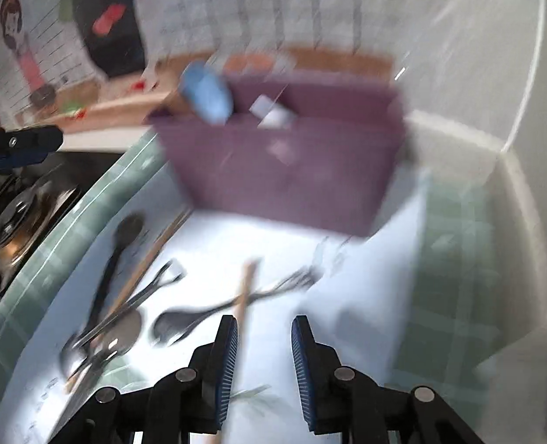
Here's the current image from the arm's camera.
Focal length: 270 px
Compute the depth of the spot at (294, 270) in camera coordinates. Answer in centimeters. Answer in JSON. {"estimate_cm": 20.5}
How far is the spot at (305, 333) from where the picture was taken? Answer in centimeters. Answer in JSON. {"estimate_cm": 10.1}
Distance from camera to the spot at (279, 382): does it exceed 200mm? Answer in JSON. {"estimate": false}
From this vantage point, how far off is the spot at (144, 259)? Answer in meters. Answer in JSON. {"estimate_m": 0.225}
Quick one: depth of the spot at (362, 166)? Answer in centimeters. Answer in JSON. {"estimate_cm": 15.8}
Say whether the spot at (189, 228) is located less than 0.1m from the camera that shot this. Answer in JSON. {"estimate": false}
